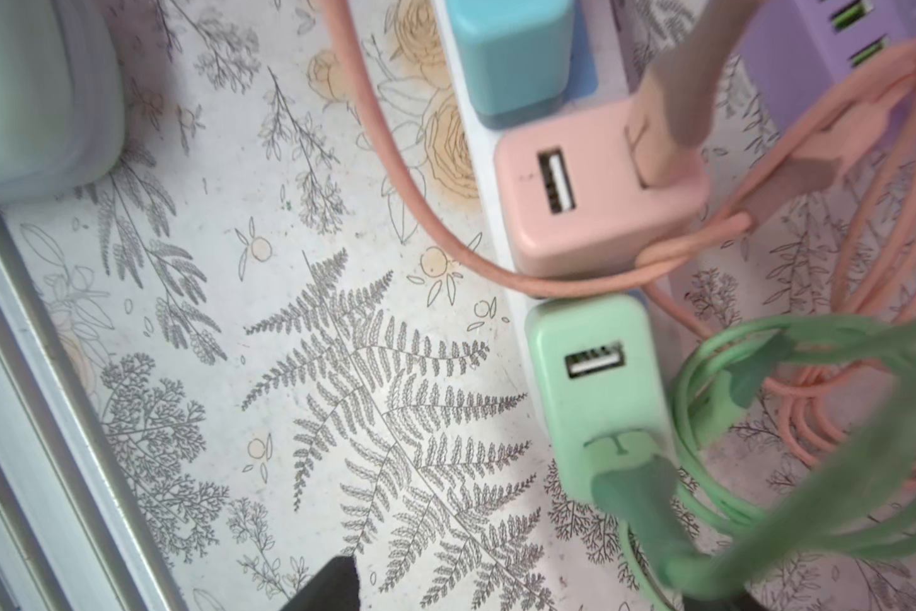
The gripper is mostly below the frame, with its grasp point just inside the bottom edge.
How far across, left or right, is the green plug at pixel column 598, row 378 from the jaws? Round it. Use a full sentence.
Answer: I need to move sideways to line up with the green plug at pixel column 598, row 378, and the move is 2 cm to the right.
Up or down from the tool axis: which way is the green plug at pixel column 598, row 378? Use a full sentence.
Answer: In the gripper's own frame, the vertical direction toward the green plug at pixel column 598, row 378 is up.
